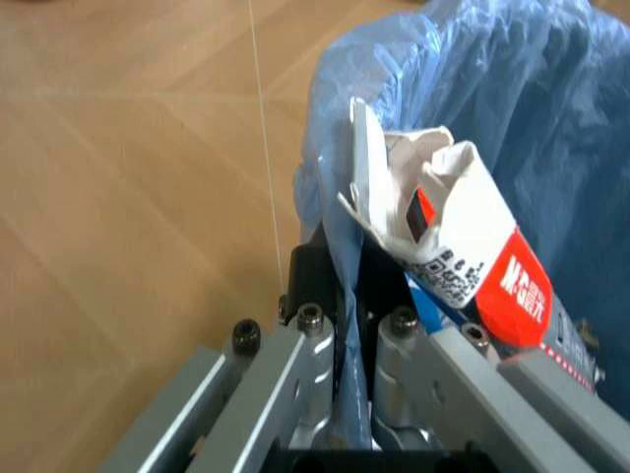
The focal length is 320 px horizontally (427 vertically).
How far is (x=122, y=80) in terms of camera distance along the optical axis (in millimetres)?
613

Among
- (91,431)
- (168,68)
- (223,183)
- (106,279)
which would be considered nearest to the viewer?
(91,431)

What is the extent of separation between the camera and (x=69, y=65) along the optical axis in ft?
1.981

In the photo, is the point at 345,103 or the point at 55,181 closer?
the point at 345,103

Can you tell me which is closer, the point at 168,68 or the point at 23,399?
the point at 23,399

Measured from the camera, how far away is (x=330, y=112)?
0.454 feet

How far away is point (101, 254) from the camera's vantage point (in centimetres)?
46.6

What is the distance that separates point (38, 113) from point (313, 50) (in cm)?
54.9

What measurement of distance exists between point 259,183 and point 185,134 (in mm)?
157

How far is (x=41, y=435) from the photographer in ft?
1.206

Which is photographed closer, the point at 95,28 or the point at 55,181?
the point at 55,181

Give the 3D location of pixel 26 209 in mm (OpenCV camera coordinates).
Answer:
(-430, -33, 474)

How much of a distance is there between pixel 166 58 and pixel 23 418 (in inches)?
20.76

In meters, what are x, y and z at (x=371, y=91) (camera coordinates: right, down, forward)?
(0.025, -0.048, 0.137)

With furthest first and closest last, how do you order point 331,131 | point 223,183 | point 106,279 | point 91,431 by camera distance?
1. point 223,183
2. point 106,279
3. point 91,431
4. point 331,131

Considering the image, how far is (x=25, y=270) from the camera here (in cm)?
43.7

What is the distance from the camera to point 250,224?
1.747ft

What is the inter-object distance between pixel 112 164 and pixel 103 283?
16.9 cm

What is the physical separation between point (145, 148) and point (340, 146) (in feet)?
1.746

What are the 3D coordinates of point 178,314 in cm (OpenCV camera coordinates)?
(-19.0, 8.1, 45.0)

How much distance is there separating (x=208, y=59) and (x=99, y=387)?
1.695 feet

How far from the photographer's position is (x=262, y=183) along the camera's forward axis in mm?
570

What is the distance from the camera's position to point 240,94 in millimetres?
657
